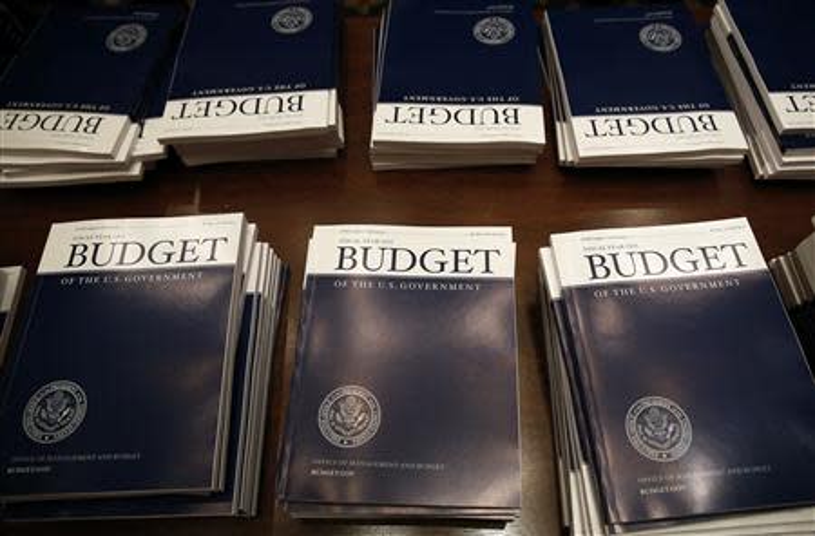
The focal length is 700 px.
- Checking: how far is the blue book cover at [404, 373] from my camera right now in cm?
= 49.3
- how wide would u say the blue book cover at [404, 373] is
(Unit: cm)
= 15.5
